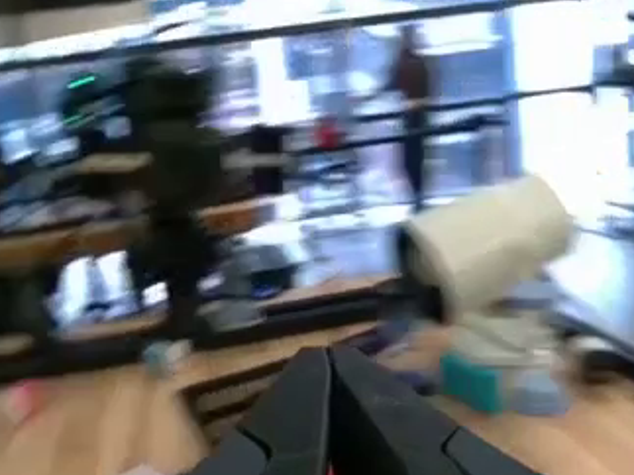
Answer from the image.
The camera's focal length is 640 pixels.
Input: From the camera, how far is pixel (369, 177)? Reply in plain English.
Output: In camera coordinates, pixel (369, 177) has a depth of 399.0 centimeters.
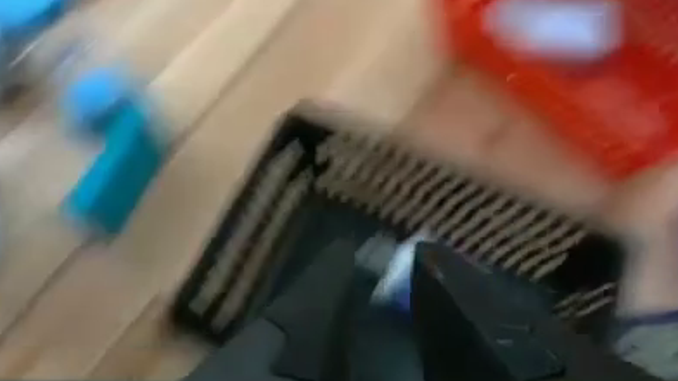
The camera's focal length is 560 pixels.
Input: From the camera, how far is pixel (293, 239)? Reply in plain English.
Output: In camera coordinates, pixel (293, 239) has a depth of 27.8 centimeters.
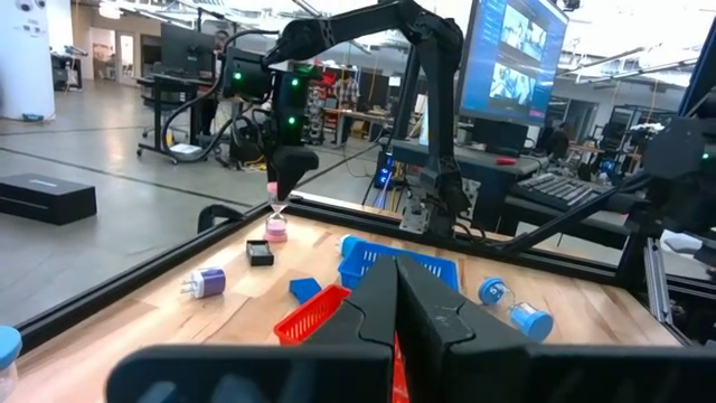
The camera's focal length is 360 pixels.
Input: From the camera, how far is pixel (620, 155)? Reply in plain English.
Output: In camera coordinates, pixel (620, 155) has a depth of 425.7 centimeters.
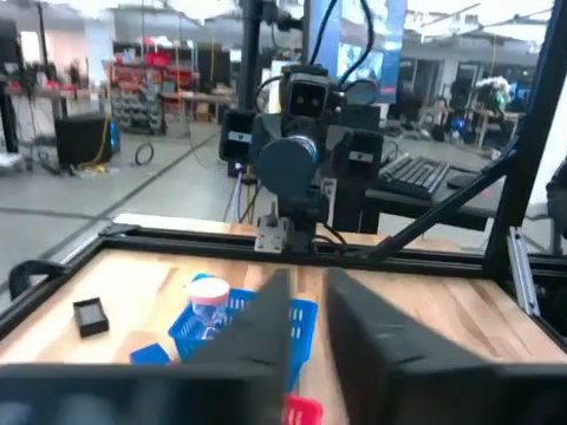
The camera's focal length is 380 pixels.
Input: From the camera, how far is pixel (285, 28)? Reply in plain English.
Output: In camera coordinates, pixel (285, 28) has a depth of 112.5 centimeters.
